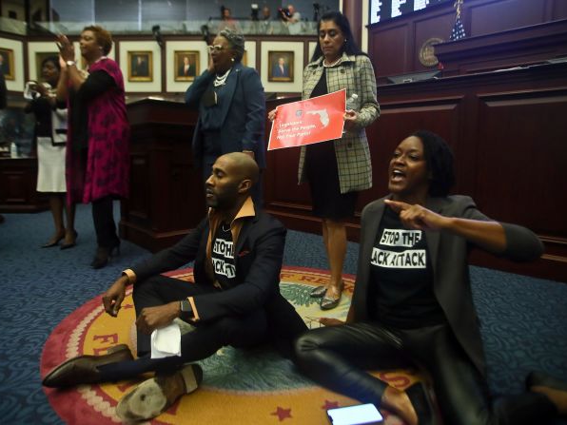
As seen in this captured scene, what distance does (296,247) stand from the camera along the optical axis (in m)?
3.66

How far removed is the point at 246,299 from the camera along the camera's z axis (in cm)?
138

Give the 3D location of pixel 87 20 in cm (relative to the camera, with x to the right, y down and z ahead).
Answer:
(-457, -447, 966)

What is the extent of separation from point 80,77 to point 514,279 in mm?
3247

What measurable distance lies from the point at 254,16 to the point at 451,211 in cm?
881

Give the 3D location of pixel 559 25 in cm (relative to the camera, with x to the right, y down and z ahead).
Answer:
(286, -194, 443)

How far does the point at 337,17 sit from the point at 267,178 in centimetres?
267

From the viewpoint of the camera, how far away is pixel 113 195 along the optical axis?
2.95 meters

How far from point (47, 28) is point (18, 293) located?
320 inches

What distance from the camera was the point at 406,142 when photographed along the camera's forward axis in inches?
57.4

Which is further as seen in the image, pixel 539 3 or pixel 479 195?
pixel 539 3

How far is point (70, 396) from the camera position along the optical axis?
4.54 feet

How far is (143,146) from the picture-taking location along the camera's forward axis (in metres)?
3.48

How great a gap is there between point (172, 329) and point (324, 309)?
1.08 metres

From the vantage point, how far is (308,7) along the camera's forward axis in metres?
9.98

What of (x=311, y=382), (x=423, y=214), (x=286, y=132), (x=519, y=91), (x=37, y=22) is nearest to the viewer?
(x=423, y=214)

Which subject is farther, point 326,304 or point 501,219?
point 501,219

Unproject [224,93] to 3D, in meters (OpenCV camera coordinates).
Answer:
(-0.35, -0.70, 2.47)

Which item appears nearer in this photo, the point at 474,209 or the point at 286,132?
the point at 474,209

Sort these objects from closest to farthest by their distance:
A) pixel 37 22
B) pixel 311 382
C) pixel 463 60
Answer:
pixel 311 382
pixel 463 60
pixel 37 22

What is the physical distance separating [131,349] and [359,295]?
0.97 meters

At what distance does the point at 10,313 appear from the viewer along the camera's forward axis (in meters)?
2.11
